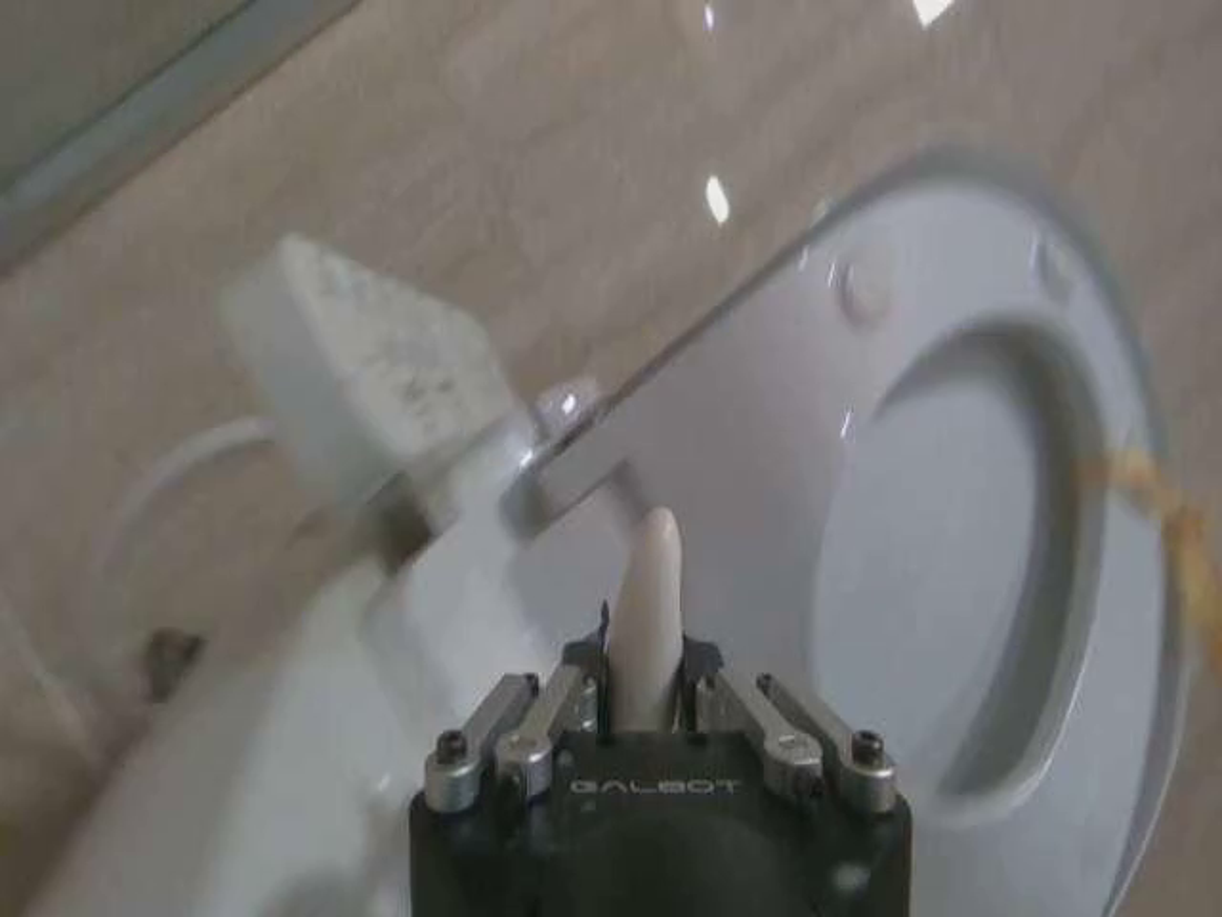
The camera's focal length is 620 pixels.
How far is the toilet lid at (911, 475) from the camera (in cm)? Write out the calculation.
Physical span: about 40.8 cm
Edge pixels: (744, 288), (1170, 766)
Span in the image = sqrt((1170 - 744)^2 + (766 - 288)^2) = 640 px
Distance from the camera = focal length * physical span / span in the image = 620 * 40.8 / 640 = 39.5 cm
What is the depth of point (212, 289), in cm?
57.6
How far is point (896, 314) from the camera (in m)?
0.376
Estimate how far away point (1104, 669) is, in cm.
42.2
